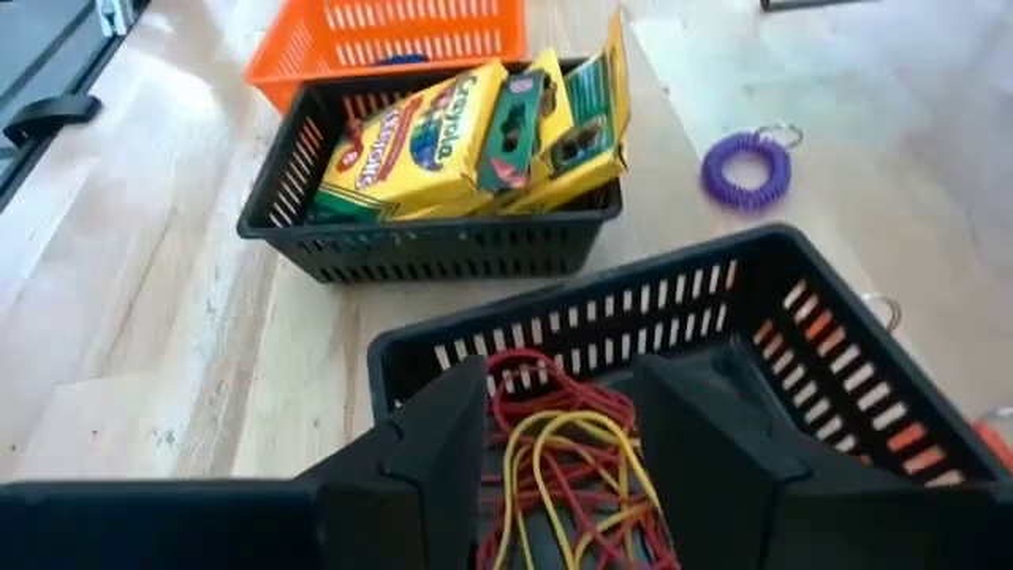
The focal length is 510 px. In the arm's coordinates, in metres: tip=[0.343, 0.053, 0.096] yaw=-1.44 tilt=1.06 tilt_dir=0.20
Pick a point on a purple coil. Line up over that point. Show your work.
Purple coil: at (744, 167)
Where the gripper would land: (571, 504)
Error right in the image ≈ 0.108 m
Error up in the image ≈ 0.172 m
Image right, in the arm's axes = (cos(yaw), sin(yaw)) = (cos(-1.44), sin(-1.44)) = (0.130, -0.991)
Image up, in the arm's axes = (-sin(yaw), cos(yaw)) = (0.991, 0.130)
Move = error right * image right + error up * image up = 0.108 * (0.130, -0.991) + 0.172 * (0.991, 0.130) = (0.184, -0.085) m
New position = tip + move = (0.343, 0.053) + (0.184, -0.085) = (0.527, -0.032) m
Length of the move = sqrt(0.184^2 + (-0.085)^2) = 0.203 m
Lined up already (within 0.02 m)? 0.203 >= 0.02, so no
